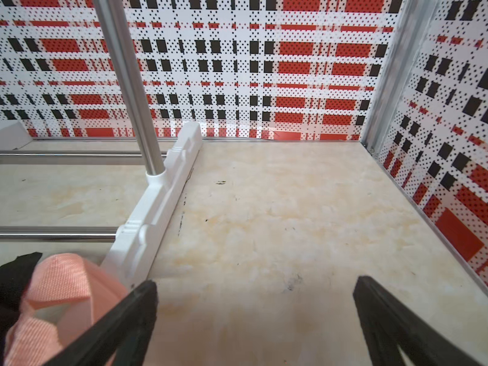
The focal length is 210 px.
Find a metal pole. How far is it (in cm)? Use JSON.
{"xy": [137, 95], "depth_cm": 21.7}
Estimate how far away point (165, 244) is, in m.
0.260
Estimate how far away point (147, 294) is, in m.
0.089
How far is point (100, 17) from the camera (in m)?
0.178
